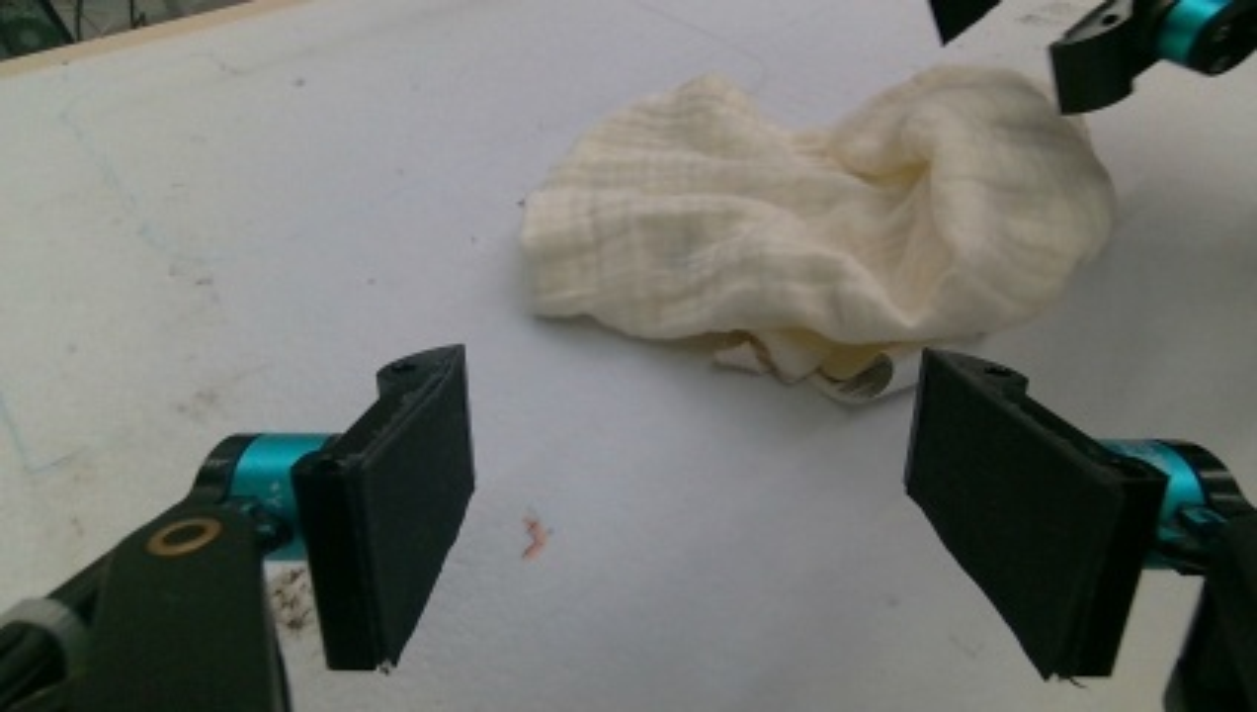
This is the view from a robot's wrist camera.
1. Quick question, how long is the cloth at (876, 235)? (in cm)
Around 17.8 centimetres long.
